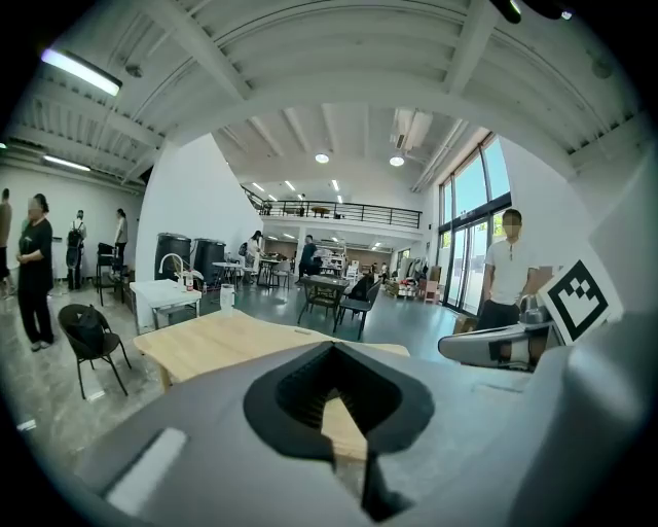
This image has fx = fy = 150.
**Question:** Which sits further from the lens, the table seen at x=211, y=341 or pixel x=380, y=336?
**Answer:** pixel x=380, y=336

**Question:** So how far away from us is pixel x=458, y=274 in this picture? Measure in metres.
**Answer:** 3.646 m

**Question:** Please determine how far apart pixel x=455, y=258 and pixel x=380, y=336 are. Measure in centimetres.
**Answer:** 368.6 cm

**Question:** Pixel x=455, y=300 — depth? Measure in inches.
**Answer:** 139.6 in

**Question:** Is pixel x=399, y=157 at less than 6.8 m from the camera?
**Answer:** yes

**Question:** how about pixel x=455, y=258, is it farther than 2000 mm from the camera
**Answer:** yes

